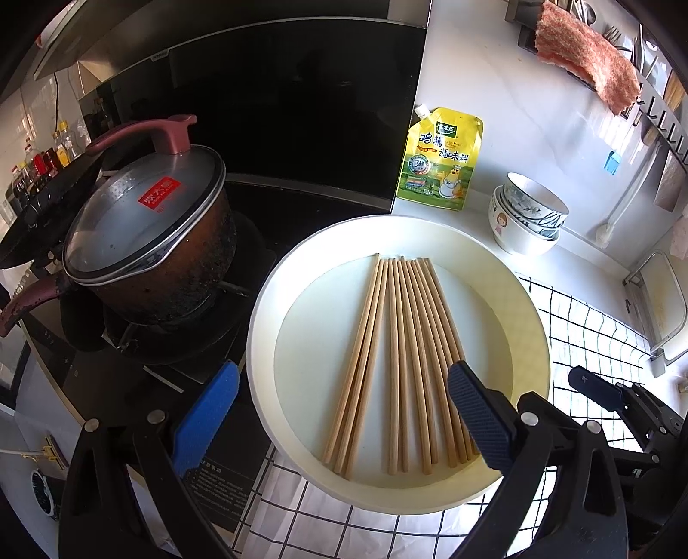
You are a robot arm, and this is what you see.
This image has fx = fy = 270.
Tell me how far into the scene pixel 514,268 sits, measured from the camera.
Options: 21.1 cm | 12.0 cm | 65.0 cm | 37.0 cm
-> 37.0 cm
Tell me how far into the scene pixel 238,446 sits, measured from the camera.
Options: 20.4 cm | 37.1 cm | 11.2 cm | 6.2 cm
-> 20.4 cm
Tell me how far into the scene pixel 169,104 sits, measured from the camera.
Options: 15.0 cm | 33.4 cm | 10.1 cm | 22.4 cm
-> 33.4 cm
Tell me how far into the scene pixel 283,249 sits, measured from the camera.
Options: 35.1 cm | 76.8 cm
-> 35.1 cm
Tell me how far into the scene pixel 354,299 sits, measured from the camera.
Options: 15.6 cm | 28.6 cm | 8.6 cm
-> 28.6 cm
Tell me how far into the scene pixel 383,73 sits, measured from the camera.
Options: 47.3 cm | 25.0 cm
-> 25.0 cm
